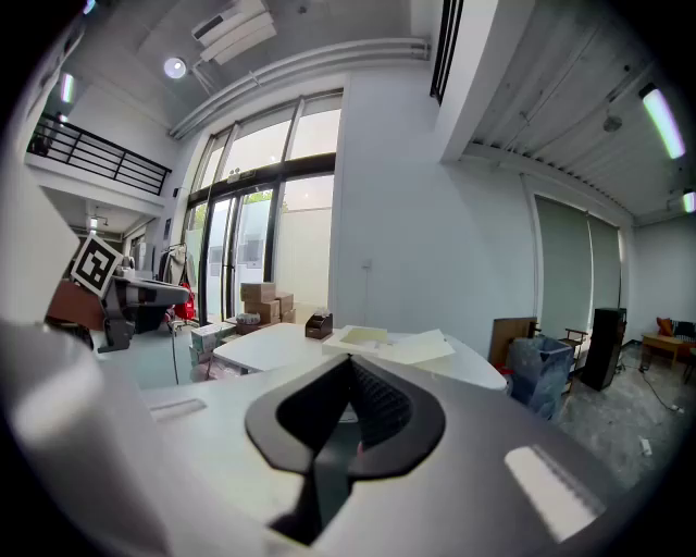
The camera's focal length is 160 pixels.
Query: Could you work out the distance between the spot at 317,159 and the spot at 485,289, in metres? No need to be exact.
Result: 2.6
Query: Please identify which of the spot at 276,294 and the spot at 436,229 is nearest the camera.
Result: spot at 436,229
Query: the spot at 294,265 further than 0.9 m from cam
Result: yes
